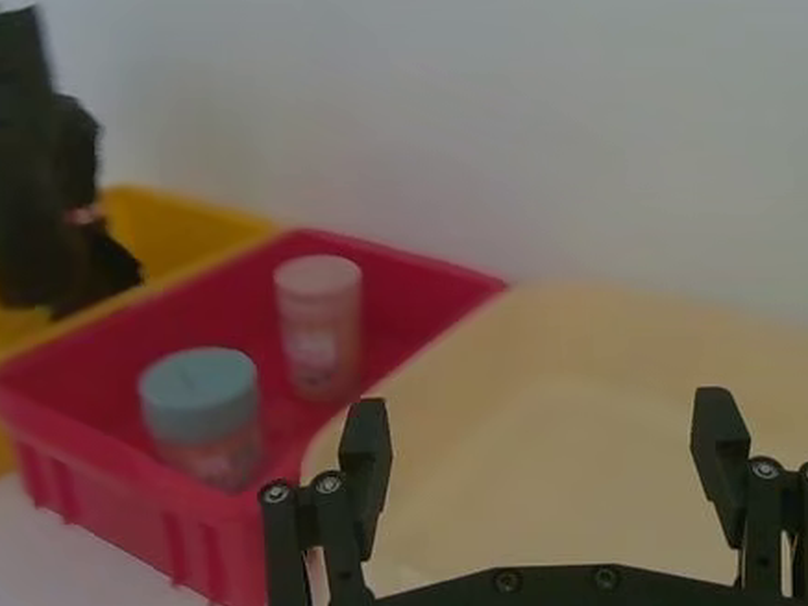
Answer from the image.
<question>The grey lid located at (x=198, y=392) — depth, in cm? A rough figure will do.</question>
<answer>Roughly 32 cm from the viewpoint.</answer>
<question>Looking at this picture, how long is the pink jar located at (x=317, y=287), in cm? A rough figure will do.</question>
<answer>Around 9 cm, longest side.</answer>
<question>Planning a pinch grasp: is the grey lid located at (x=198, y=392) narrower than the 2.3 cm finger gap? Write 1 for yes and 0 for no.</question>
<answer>0</answer>
